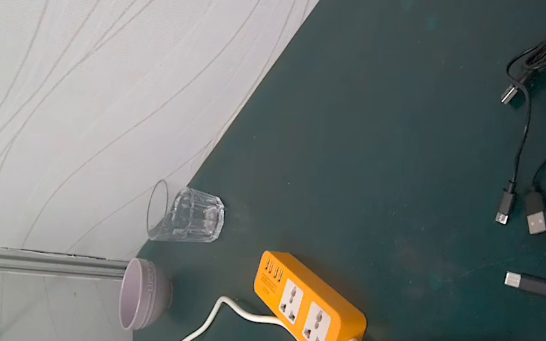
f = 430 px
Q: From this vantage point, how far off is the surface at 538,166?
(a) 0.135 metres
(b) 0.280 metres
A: (b) 0.280 metres
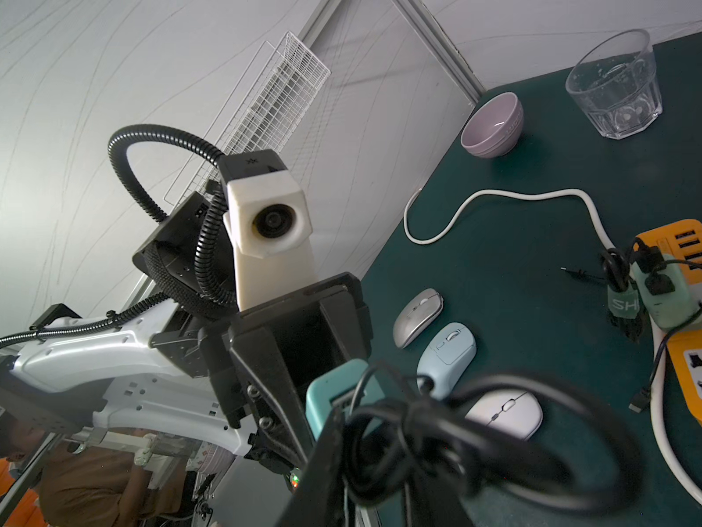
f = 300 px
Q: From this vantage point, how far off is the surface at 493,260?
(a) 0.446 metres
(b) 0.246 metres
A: (a) 0.446 metres
